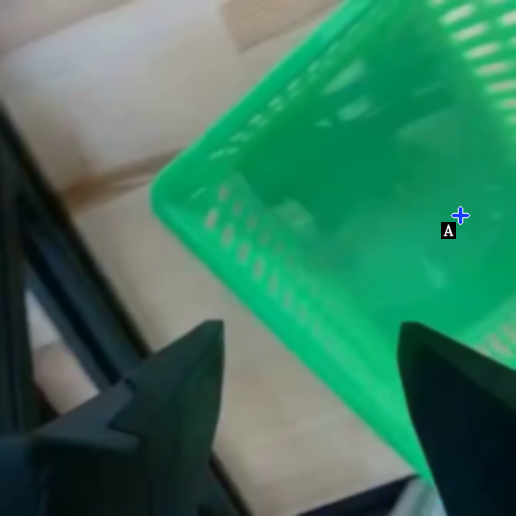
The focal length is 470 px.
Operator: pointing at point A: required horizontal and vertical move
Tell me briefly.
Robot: Roughly 2.5 inches right and 0.4 inches up.
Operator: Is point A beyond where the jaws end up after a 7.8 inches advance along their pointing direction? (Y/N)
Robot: N.
